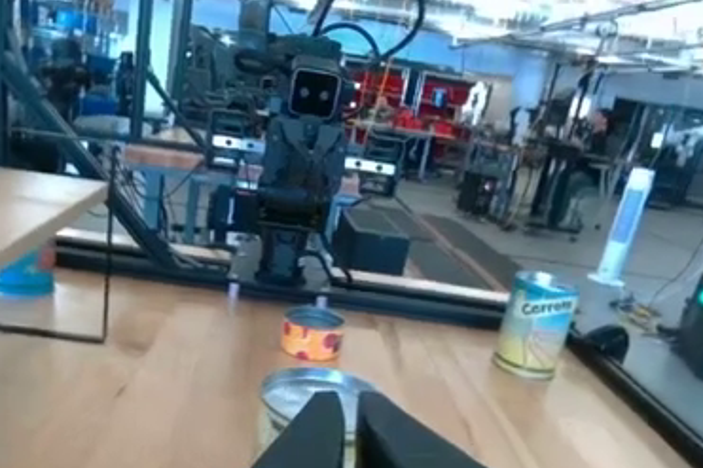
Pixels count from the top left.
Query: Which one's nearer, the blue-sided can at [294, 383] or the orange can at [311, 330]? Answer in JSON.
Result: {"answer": "blue-sided can"}
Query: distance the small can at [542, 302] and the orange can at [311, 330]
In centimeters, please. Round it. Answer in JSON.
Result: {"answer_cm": 24}
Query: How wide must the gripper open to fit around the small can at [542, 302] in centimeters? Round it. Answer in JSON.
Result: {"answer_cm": 7}
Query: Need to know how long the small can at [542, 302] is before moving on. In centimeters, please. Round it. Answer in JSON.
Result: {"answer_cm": 11}
